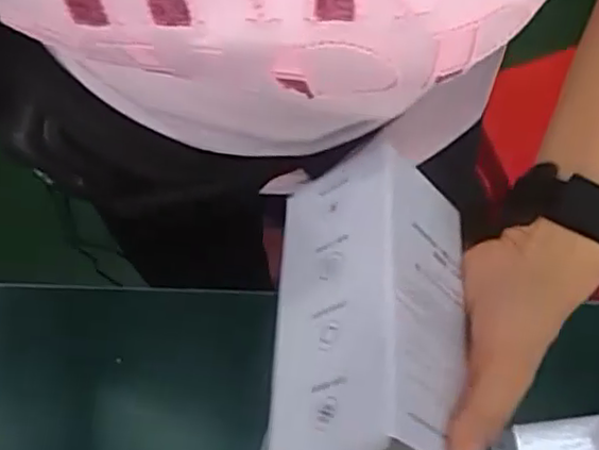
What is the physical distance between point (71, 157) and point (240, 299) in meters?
0.291

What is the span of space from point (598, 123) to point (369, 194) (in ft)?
0.386

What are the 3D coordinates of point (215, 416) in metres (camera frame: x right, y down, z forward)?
(-0.082, 0.186, 0.620)

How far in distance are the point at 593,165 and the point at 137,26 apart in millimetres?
231

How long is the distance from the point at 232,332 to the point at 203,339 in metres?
0.029

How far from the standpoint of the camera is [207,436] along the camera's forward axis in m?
0.613

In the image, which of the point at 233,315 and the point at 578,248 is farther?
the point at 233,315

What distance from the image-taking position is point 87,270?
2.573ft

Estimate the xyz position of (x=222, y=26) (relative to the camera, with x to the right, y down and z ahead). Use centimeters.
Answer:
(-2.4, -6.1, 22.5)

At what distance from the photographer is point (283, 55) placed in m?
0.238

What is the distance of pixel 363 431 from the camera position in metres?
0.258

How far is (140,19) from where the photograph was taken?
222 mm

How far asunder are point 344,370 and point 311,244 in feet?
0.276

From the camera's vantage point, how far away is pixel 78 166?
1.312ft

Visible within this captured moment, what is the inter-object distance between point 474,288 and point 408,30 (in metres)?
0.167

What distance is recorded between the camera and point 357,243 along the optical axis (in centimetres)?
32.6

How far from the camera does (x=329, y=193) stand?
14.27 inches

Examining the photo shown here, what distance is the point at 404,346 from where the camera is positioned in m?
0.280

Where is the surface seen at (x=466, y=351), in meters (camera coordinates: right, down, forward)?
(0.085, 0.065, 0.331)
